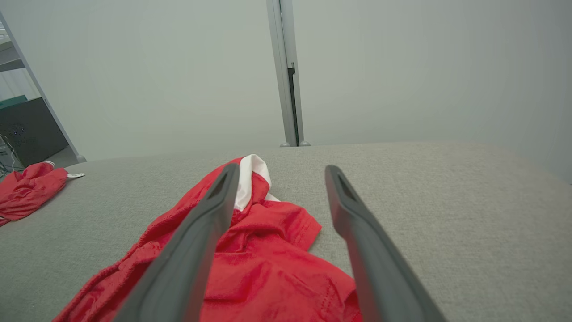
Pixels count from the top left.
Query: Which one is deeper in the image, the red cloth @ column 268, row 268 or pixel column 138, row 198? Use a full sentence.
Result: Looking at pixel column 138, row 198 and the red cloth @ column 268, row 268, the one further back is pixel column 138, row 198.
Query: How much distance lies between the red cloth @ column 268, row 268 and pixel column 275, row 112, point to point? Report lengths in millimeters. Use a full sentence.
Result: The direct distance between the red cloth @ column 268, row 268 and pixel column 275, row 112 works out to 584 mm.
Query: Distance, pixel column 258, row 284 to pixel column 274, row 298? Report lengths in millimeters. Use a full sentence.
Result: Between pixel column 258, row 284 and pixel column 274, row 298, the distance is 20 mm.
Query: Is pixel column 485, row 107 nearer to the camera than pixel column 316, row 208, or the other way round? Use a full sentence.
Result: Between pixel column 485, row 107 and pixel column 316, row 208, the nearer to the camera turns out to be pixel column 316, row 208.
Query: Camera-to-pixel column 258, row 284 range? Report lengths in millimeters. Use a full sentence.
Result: Pixel column 258, row 284 has a depth from the camera of 174 mm.
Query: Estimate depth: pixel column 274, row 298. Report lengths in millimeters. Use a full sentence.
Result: The distance between the camera and pixel column 274, row 298 comes out to 158 mm.
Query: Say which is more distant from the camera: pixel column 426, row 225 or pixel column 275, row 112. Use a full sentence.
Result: In this photo, of pixel column 426, row 225 and pixel column 275, row 112, the more distant one is pixel column 275, row 112.
